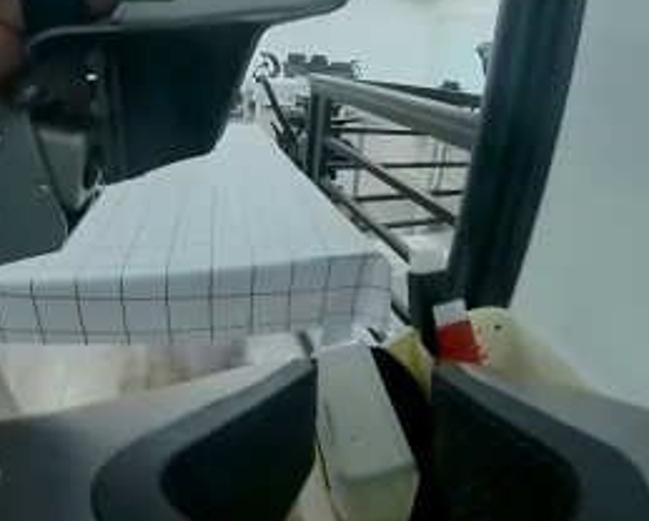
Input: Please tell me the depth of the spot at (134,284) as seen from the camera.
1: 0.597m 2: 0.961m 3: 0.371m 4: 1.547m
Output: 1
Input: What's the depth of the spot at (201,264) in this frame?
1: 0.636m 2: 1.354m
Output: 1
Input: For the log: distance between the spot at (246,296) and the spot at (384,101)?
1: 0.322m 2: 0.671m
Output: 2
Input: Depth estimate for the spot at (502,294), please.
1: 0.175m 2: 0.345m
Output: 1
